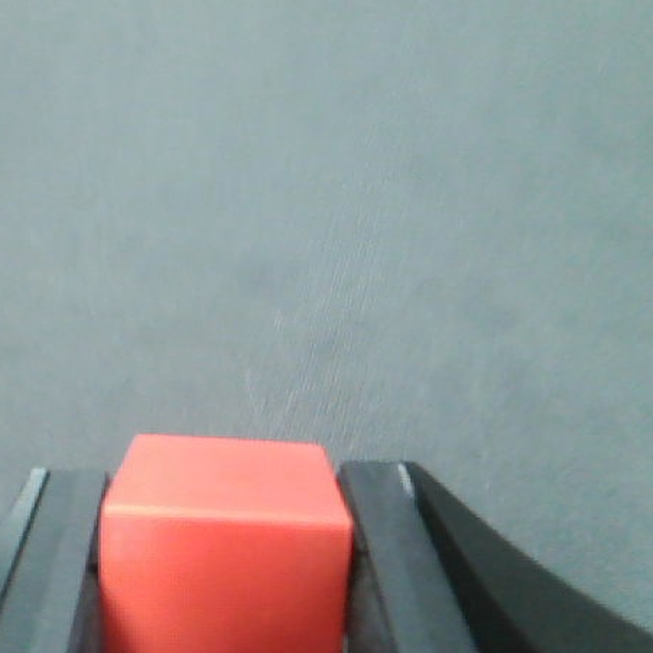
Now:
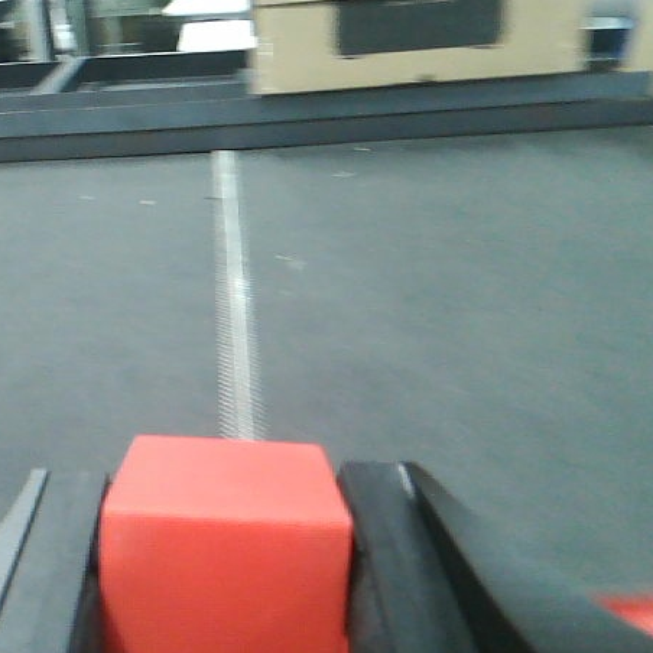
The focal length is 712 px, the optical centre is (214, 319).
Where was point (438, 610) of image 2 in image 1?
on the gripper
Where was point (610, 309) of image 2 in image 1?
out of view
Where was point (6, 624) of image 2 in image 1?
on the gripper
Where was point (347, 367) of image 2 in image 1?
[405, 157]
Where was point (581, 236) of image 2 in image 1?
out of view
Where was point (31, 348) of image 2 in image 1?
[2, 132]
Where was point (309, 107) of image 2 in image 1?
out of view
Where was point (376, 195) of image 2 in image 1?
out of view
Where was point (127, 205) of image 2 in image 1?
out of view
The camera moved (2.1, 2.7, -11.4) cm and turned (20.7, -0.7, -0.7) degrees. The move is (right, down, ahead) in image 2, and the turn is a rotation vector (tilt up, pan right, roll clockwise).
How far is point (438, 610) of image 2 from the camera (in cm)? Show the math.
Same point in image 1: it moves with the camera, so can't triangulate
Depth by eye: about 8.0 cm
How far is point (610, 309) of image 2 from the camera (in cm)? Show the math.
Same point in image 1: out of view, so can't triangulate
Depth by eye: about 63.0 cm
